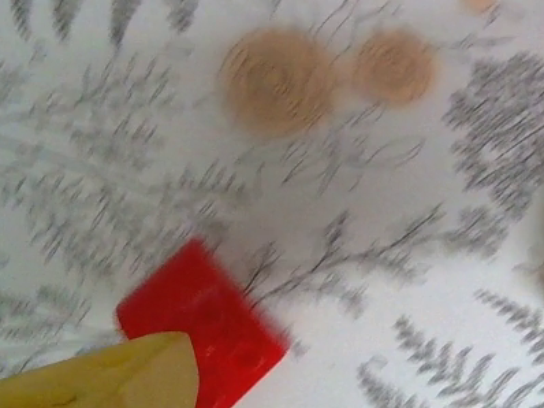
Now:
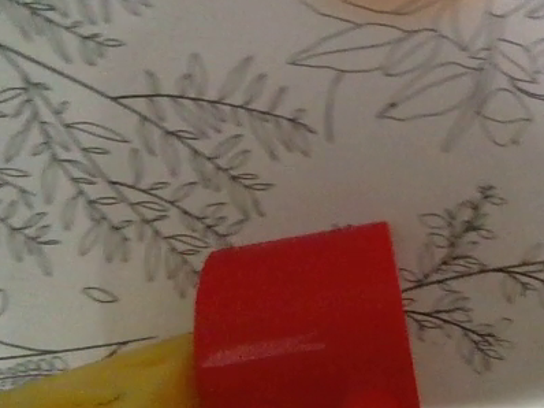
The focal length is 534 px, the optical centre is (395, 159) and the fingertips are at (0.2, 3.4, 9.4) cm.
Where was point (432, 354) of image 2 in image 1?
[324, 313]
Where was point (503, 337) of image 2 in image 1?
[364, 295]
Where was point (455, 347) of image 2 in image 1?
[337, 306]
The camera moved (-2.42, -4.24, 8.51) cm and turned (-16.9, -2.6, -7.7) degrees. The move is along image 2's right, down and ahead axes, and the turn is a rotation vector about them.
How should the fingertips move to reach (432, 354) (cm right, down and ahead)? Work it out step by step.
Same point in image 1: (324, 313)
Lens distortion: small
With the camera's turn undone = (324, 313) rotated by (16.9, 2.6, 7.7) degrees = (342, 143)
Disparity in y = 143 − 354 = -211 px
Pixels from centre = 143 − 159 = -16 px
Depth = (focal length × move down − pixels from centre × move ahead) / disparity = (534 × (-4.24) − (-16) × 8.51) / (-211) = (-2264.16 − (-136.16)) / (-211) = -2128 / (-211) = 10.1 cm
Right of the camera = (x − centre x) × depth / focal length = (432 − 395) × 10.1 / 534 = 0.7 cm
Down from the camera = (y − centre y) × depth / focal length = (354 − 159) × 10.1 / 534 = 3.7 cm
From the fingertips = (right, down, depth) − fingertips = (0.7, 3.7, 10.1) − (0.2, 3.4, 9.4) = (0.5, 0.3, 0.7) cm
Between the fingers? yes
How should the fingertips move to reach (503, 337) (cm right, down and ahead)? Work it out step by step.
Same point in image 1: (364, 295)
Lens distortion: small
With the camera's turn undone = (364, 295) rotated by (16.9, 2.6, 7.7) degrees = (382, 131)
Disparity in y = 131 − 337 = -206 px
Pixels from centre = 131 − 159 = -28 px
Depth = (focal length × move down − pixels from centre × move ahead) / disparity = (534 × (-4.24) − (-28) × 8.51) / (-206) = (-2264.16 − (-238.28)) / (-206) = -2025.88 / (-206) = 9.8 cm
Right of the camera = (x − centre x) × depth / focal length = (503 − 395) × 9.8 / 534 = 2.0 cm
Down from the camera = (y − centre y) × depth / focal length = (337 − 159) × 9.8 / 534 = 3.3 cm
From the fingertips = (right, down, depth) − fingertips = (2.0, 3.3, 9.8) − (0.2, 3.4, 9.4) = (1.8, -0.1, 0.4) cm
Between the fingers? yes
